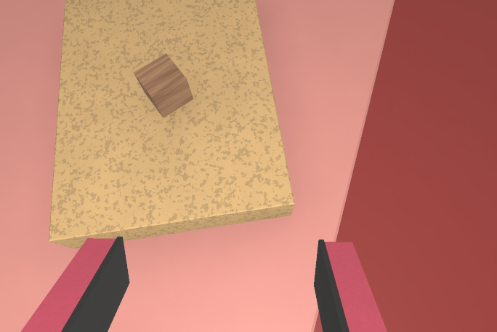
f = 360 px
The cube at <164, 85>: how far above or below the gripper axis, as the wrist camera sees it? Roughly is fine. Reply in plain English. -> In the gripper frame, the cube at <164, 85>'s up/down displacement from the approach line is 3 cm up.
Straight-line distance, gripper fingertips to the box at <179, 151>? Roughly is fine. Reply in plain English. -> Measured at the fingertips, my distance to the box at <179, 151> is 14 cm.
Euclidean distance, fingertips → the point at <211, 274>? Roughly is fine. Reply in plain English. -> The Euclidean distance from the gripper fingertips to the point at <211, 274> is 14 cm.
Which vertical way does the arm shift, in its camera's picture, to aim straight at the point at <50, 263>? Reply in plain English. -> The gripper, to aim squarely at the point at <50, 263>, must move in the image down.
